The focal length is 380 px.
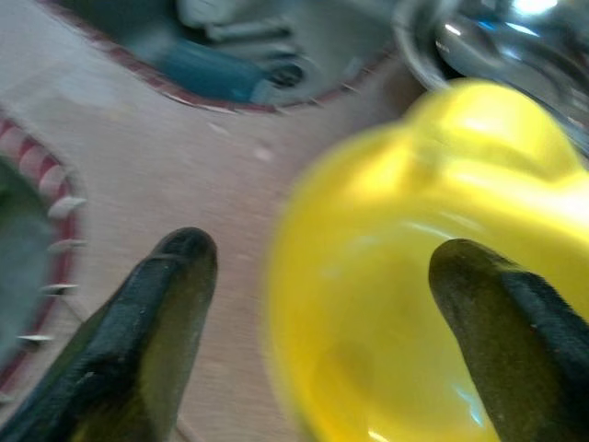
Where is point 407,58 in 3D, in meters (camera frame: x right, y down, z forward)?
(0.055, -0.081, 0.183)

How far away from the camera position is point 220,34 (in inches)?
18.60

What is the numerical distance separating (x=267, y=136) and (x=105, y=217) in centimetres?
8.6

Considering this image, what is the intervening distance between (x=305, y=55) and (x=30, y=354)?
44.5 centimetres

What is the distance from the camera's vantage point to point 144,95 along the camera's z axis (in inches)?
8.01

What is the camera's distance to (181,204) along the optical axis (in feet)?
0.552

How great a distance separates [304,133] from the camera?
0.633ft

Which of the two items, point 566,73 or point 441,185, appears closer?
point 441,185

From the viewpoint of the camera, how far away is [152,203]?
16.8cm

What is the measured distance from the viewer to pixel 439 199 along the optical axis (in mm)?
135

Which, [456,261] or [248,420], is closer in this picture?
[456,261]

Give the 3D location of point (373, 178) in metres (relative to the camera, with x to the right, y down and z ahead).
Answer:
(0.025, -0.014, 0.123)

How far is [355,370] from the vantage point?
12.7 cm

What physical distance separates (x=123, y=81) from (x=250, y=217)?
0.387 feet

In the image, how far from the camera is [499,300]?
0.072m

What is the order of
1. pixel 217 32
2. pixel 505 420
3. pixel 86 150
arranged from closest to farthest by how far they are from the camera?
pixel 505 420 < pixel 86 150 < pixel 217 32

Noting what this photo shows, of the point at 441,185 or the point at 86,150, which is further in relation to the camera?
the point at 86,150

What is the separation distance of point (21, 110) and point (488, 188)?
22.9 cm

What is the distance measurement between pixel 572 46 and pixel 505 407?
0.249 meters

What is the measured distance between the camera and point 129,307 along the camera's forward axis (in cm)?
6.3

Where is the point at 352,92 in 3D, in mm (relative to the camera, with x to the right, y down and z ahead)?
(31, -73, 209)

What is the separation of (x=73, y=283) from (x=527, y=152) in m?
0.179

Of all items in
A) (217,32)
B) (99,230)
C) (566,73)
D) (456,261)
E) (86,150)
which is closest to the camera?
(456,261)
